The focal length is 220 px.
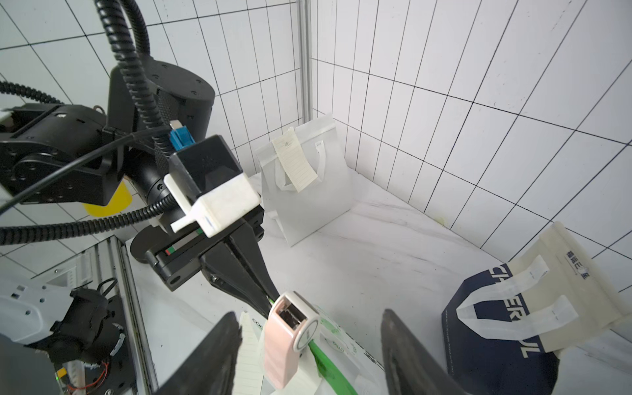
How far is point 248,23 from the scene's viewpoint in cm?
61.1

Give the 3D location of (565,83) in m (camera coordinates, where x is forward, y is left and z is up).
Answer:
(0.347, -0.408, 0.167)

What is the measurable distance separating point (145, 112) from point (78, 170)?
0.114m

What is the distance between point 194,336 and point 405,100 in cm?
69.7

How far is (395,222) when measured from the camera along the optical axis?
623 mm

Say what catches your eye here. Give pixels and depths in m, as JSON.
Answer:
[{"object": "receipt", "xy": [295, 162], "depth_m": 0.533}, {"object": "white bag", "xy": [304, 191], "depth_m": 0.557}, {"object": "pink-and-white stapler", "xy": [287, 329], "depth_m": 0.141}]

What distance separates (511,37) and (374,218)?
1.423 feet

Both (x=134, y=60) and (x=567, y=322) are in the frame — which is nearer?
(x=134, y=60)

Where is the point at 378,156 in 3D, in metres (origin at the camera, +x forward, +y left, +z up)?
(0.710, -0.229, 0.122)

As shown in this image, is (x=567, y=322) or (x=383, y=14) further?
(x=383, y=14)

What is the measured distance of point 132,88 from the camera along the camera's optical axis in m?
0.122

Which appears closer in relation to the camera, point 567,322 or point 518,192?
point 567,322

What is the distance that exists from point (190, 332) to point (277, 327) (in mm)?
415

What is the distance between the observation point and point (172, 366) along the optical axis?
413 mm

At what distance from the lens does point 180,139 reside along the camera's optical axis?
13.3 centimetres

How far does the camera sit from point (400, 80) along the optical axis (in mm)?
550

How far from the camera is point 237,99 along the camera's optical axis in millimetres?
687

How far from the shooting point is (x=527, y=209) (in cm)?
45.2
